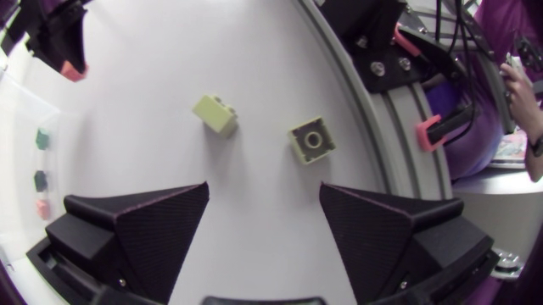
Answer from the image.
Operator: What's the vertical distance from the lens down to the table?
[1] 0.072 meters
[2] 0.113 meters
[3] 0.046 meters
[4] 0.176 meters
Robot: 4
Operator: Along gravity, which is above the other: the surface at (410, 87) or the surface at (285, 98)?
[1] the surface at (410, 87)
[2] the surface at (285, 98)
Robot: 1
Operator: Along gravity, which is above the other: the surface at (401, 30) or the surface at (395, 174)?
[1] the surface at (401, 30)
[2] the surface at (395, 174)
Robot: 1
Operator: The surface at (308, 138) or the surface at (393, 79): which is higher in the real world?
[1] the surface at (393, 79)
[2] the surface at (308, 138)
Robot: 1
